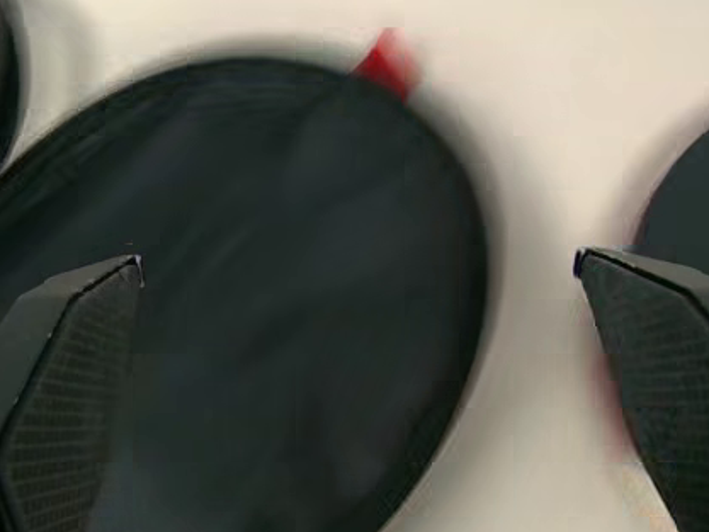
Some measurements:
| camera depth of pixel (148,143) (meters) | 0.230 |
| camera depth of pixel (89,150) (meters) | 0.230 |
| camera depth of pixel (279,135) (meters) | 0.228 |
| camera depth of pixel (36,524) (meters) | 0.064 |
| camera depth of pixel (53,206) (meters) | 0.223 |
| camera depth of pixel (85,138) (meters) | 0.231 |
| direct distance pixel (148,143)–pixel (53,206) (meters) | 0.040 |
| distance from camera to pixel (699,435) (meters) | 0.080 |
